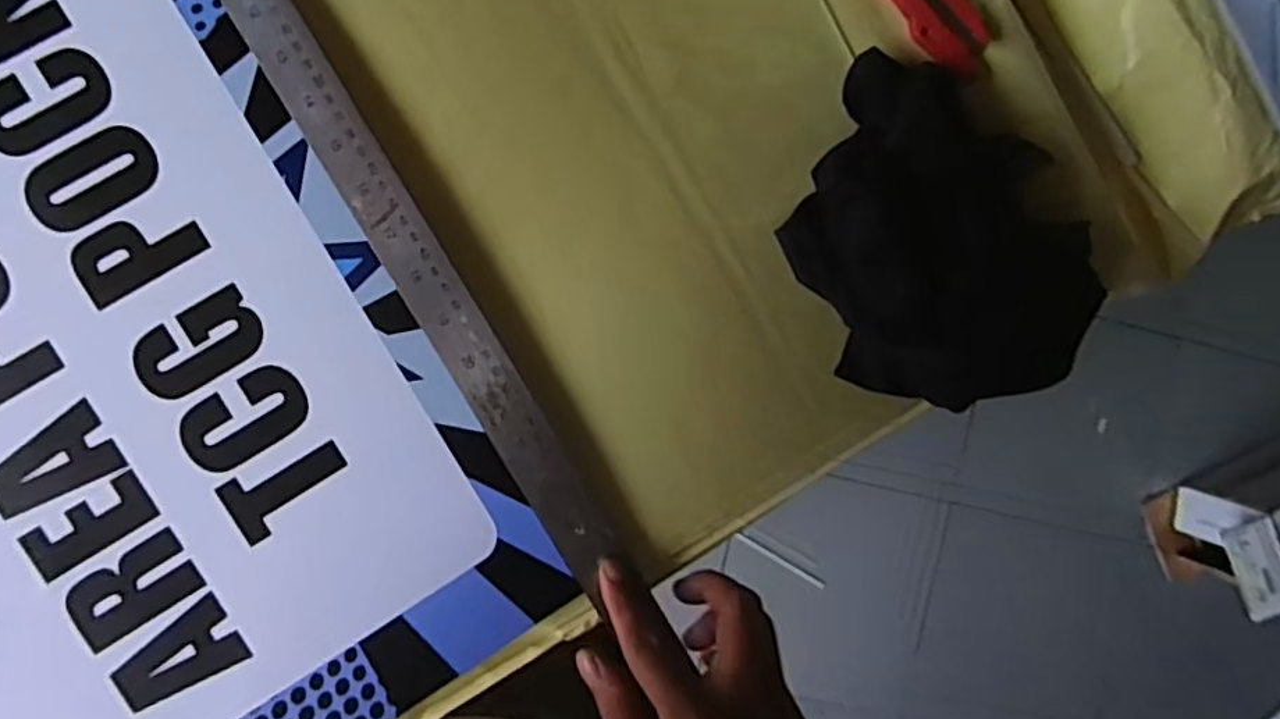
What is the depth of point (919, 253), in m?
0.397
